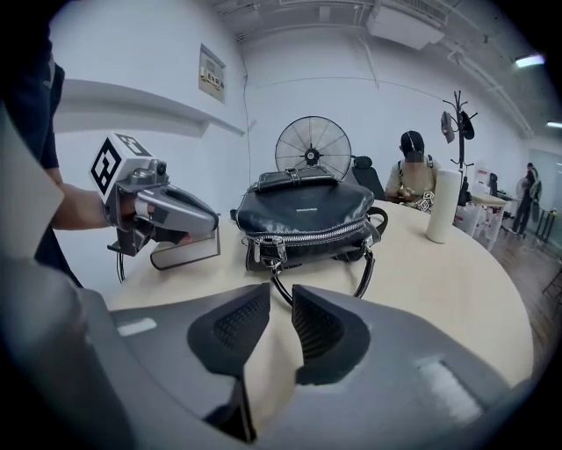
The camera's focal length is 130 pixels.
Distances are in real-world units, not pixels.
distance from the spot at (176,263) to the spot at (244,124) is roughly 1.74 m
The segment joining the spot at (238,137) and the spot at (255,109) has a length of 0.47 m.
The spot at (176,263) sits 0.23 m from the camera.
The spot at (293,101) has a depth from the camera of 1.30 m.
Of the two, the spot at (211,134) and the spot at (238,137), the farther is the spot at (238,137).
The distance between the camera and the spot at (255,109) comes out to 1.38 m.
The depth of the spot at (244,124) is 1.39 m.
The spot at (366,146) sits 1.32 m from the camera.
